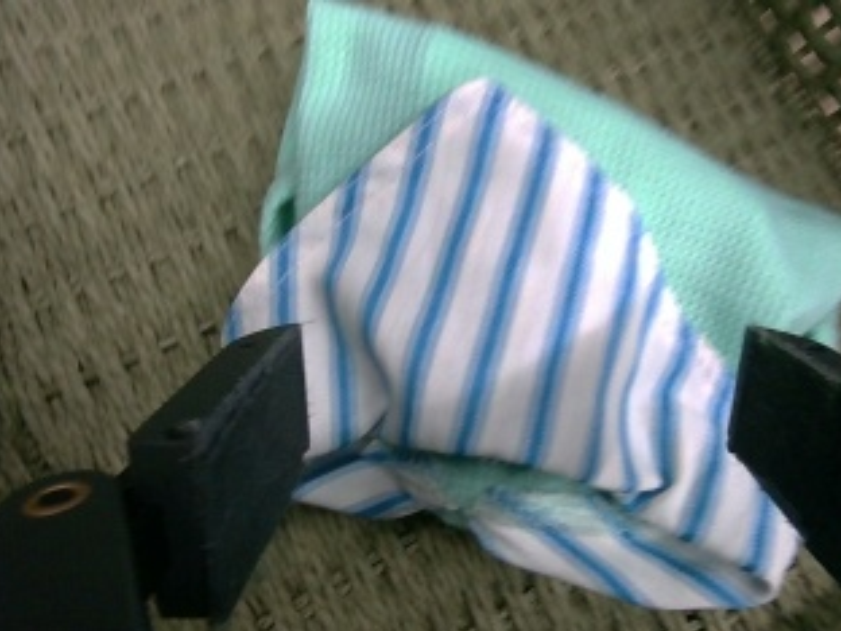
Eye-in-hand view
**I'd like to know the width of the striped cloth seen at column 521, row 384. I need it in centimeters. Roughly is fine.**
In reality, the striped cloth seen at column 521, row 384 is 10 cm wide.

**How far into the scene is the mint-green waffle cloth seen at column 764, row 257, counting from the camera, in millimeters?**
The depth of the mint-green waffle cloth seen at column 764, row 257 is 157 mm.

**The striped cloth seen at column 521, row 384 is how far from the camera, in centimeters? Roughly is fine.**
The striped cloth seen at column 521, row 384 lies at roughly 14 cm from the camera.

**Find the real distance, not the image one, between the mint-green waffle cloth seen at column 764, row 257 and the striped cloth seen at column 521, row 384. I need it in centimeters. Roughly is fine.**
In the real scene, the mint-green waffle cloth seen at column 764, row 257 and the striped cloth seen at column 521, row 384 are separated by 8 cm, point to point.

